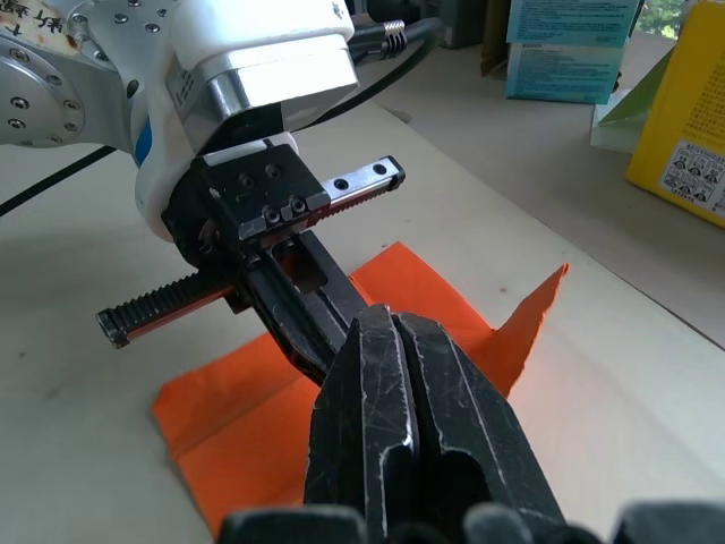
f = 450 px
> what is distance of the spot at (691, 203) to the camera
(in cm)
24.6
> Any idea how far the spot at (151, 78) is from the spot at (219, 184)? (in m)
0.032
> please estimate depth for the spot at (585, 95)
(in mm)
355
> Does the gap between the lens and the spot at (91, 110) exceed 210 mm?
No.
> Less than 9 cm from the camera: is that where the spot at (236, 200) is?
No.
